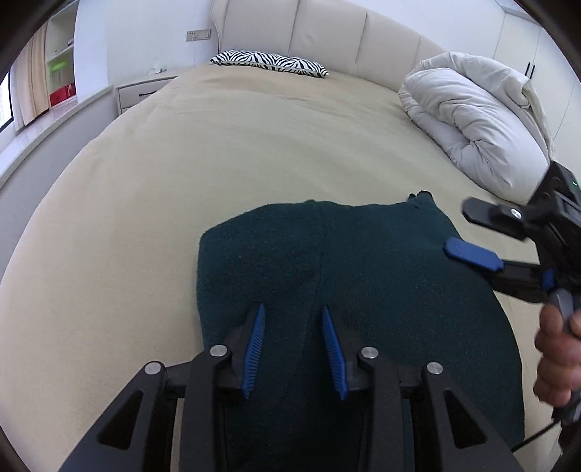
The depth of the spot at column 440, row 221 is 18.4 centimeters.
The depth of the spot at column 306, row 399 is 8.9 centimeters.
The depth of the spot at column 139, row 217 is 15.8 centimeters.
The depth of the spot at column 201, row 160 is 22.3 centimeters.
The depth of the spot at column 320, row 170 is 24.8 centimeters.
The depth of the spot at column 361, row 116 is 47.6 centimeters.
